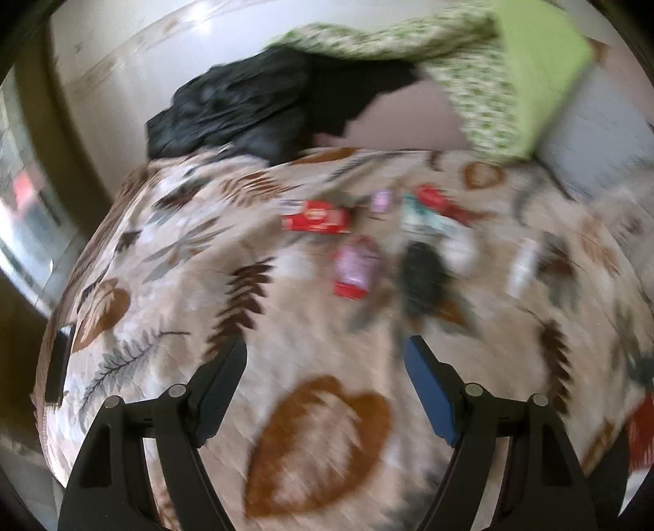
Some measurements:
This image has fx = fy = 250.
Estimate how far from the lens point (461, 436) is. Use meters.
It's roughly 0.053 m from the lens.
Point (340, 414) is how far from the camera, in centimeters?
About 19.1 cm from the camera.
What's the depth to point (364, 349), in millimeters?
Approximately 232 mm.
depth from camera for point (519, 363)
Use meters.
Close to 0.186 m.
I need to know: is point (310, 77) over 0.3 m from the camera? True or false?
True.
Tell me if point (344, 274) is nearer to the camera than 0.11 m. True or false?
False.
